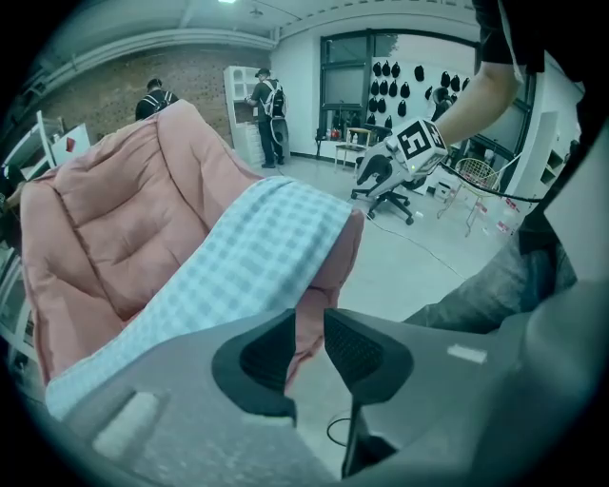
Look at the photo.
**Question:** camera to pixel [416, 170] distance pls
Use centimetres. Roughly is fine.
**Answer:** 20

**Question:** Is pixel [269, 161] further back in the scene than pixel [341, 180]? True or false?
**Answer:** true

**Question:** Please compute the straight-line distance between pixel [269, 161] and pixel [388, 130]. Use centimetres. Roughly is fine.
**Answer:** 210

